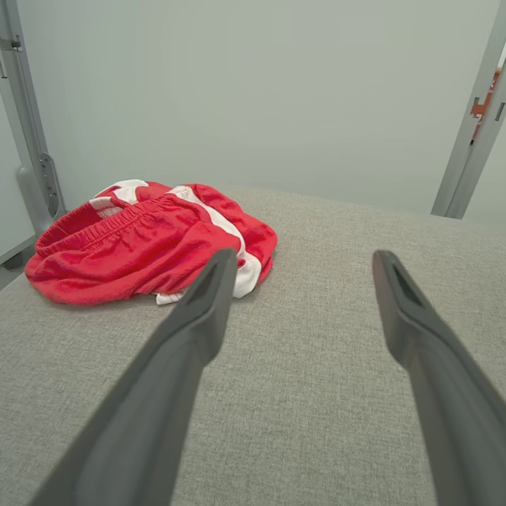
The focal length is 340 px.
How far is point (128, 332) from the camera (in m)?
0.251
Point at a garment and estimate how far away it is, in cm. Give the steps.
Position in the image: (129, 247)
Edges: (36, 243), (276, 240)
Apparent size = sqrt((276 - 36)^2 + (243 - 240)^2) = 240 px
True size ≈ 21.1 cm
Depth = focal length * true size / apparent size = 340 * 21.1 / 240 = 29.9 cm
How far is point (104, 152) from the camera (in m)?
0.839
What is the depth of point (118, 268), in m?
0.277
